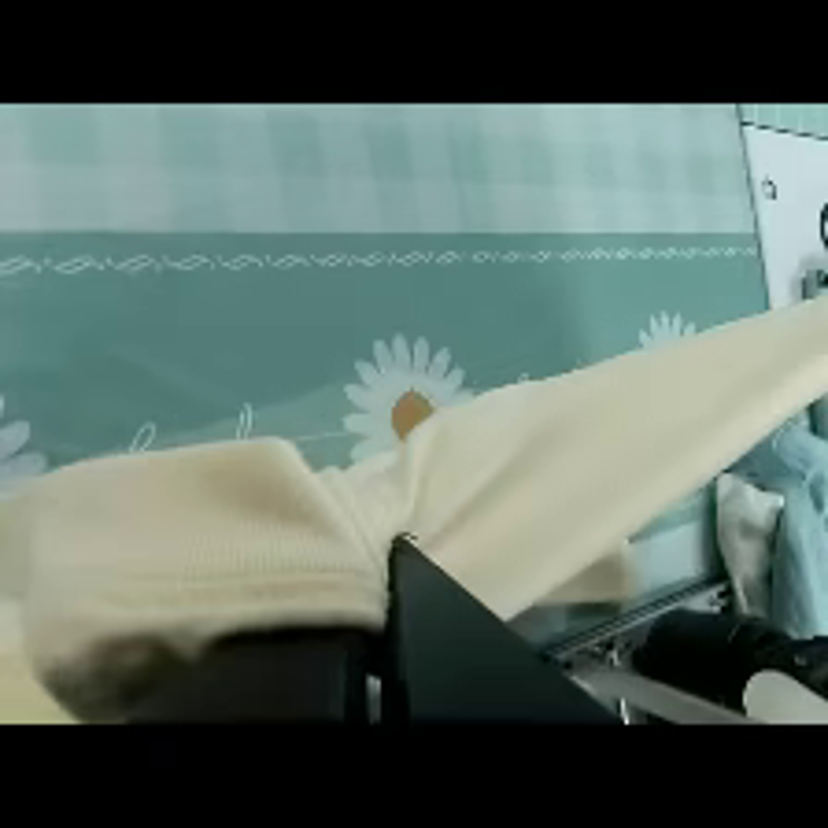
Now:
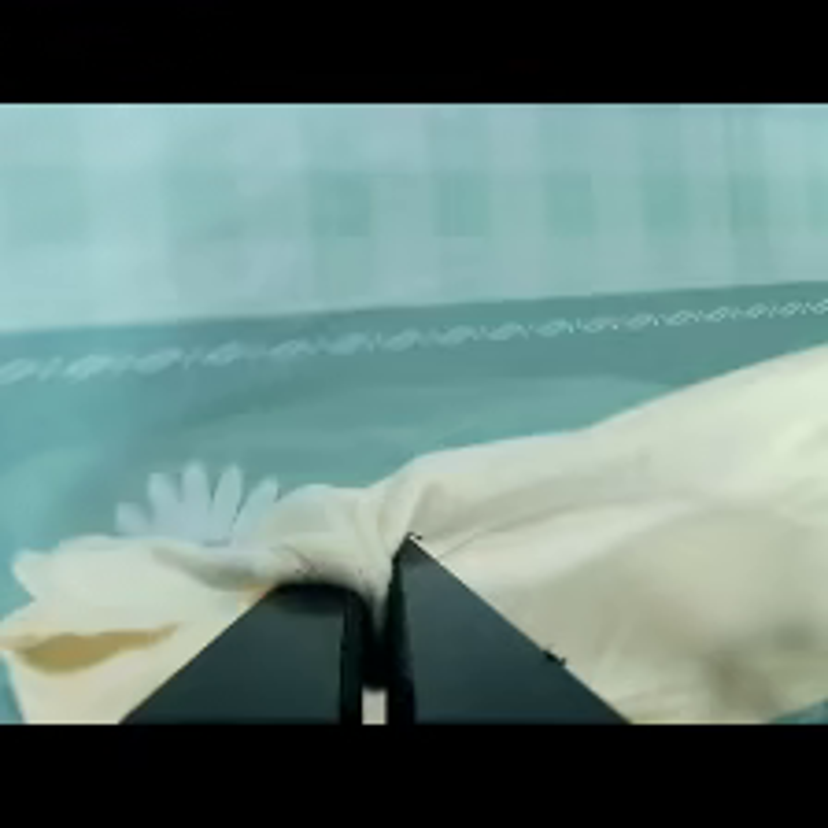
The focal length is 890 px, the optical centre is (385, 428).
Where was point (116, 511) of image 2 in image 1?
out of view
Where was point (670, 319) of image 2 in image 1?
[403, 259]
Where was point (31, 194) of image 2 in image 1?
out of view
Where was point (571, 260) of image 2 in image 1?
[303, 198]
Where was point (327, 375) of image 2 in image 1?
[52, 292]
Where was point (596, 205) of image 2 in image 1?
[326, 149]
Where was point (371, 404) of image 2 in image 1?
[101, 323]
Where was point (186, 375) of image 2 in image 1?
out of view
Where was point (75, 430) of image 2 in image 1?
out of view
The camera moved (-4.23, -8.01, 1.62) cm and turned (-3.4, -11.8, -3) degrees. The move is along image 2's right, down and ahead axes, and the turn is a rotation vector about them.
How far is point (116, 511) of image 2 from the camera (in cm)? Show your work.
In image 1: out of view, so can't triangulate
Depth ≈ 43.1 cm
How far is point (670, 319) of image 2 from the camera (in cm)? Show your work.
In image 1: (403, 259)
Lens distortion: small
Without the rotation = (403, 259) rotated by (3.4, 11.8, 3) degrees = (602, 204)
Parallax in y = 204 - 319 = -115 px
Pixels from centre = 204 - 428 = -224 px
Depth = (focal length * move down - pixels from centre * move ahead) / parallax = (890 * (-8.01) - (-224) * 1.62) / (-115) = (-7128.9 - (-362.88)) / (-115) = -6766.02 / (-115) = 58.8 cm
